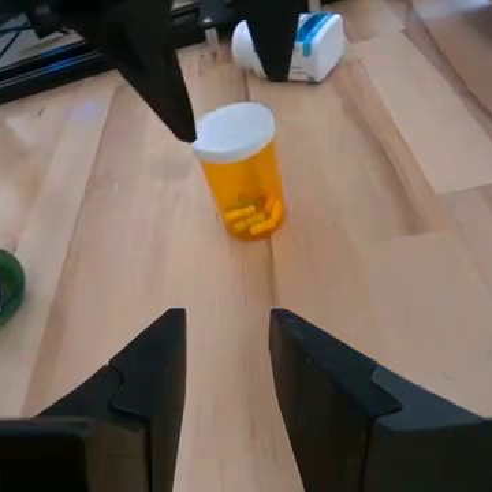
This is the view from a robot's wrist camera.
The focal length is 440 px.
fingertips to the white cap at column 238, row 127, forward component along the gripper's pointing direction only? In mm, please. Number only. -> 135
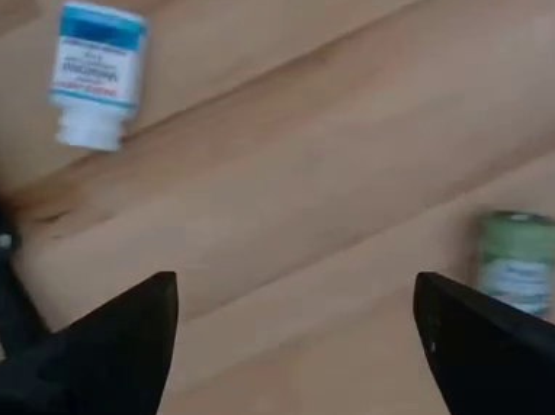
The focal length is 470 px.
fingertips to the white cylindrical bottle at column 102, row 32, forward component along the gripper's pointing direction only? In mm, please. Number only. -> 197
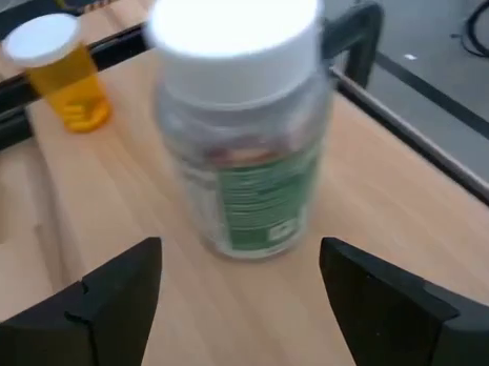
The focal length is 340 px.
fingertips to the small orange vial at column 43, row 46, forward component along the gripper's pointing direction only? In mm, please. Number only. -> 115
